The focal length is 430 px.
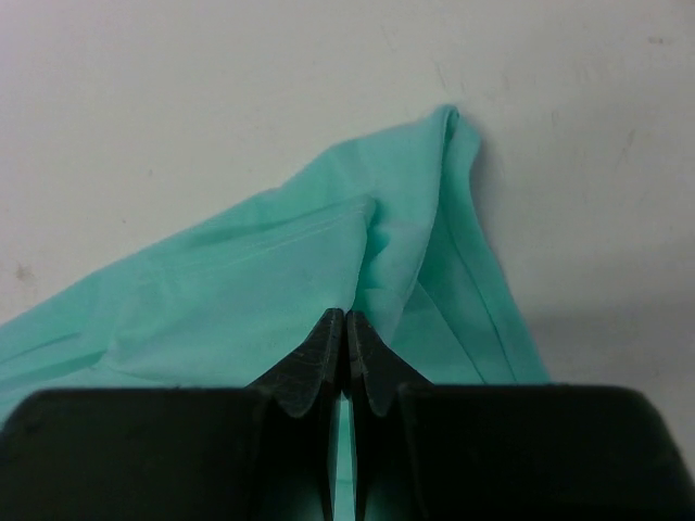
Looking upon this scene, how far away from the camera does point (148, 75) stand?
309mm

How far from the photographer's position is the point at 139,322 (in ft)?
0.898

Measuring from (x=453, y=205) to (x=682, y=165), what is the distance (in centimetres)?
10.4

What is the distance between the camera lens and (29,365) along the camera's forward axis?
0.309 metres

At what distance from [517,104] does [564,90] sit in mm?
23

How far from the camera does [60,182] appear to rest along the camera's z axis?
331mm

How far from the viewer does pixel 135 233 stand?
0.982 ft

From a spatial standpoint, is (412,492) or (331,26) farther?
(331,26)

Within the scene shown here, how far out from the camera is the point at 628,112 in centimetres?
20.2

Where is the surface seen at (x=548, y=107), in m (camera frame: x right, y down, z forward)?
(0.103, -0.077, 0.215)

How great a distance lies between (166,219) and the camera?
0.290 meters

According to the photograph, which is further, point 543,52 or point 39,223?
point 39,223

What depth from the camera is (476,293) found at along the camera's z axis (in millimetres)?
208

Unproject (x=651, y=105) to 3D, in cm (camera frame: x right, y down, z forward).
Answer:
(14.4, -7.2, 19.9)

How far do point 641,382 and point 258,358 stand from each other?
0.189 m

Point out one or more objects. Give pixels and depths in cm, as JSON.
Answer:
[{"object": "cloth", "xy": [249, 293], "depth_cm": 24.7}]

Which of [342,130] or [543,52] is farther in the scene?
[342,130]

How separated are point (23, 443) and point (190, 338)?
24.2 cm
